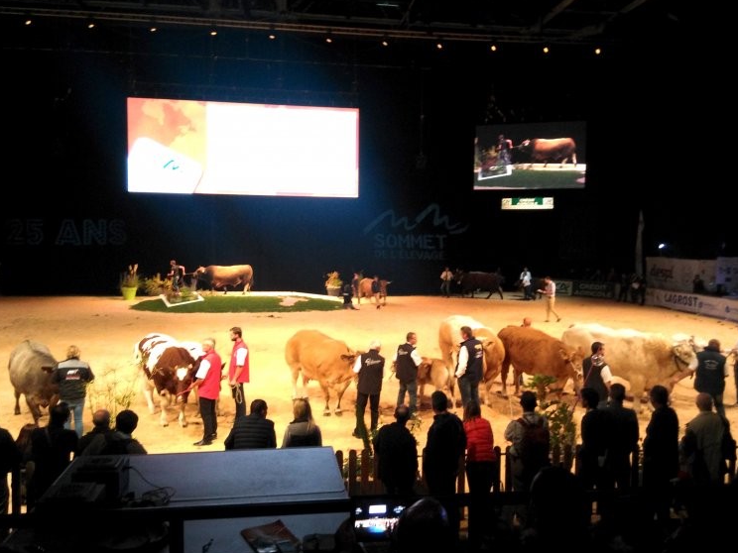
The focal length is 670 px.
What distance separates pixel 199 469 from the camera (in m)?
2.79

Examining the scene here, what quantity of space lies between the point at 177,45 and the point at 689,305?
19364 mm

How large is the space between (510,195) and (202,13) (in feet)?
54.3

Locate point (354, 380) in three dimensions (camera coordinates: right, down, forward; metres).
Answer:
(-0.24, 1.76, 11.46)

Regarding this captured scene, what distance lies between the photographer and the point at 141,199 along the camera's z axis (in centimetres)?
2598

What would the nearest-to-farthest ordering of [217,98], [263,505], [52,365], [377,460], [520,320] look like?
[263,505]
[377,460]
[52,365]
[520,320]
[217,98]

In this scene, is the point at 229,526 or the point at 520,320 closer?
the point at 229,526

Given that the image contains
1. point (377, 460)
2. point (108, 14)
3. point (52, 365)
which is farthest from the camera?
point (108, 14)

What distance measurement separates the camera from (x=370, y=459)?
6348 millimetres

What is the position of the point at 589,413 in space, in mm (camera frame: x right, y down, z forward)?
(1868, 1162, 5684)

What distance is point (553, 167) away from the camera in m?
25.2

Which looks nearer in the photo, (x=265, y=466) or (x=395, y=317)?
(x=265, y=466)

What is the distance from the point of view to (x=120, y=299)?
955 inches

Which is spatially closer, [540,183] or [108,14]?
[108,14]

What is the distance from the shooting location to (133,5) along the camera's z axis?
52.6ft

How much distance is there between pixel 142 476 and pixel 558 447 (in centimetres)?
455

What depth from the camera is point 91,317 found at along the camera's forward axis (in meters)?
18.8

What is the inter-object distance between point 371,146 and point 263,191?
6261 mm

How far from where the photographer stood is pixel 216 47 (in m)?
22.6

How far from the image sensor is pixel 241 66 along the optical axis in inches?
941

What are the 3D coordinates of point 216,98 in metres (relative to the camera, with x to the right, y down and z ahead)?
(-5.29, -6.19, 23.48)

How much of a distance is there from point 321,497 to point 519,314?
19309 mm

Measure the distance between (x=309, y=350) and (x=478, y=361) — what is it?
260cm
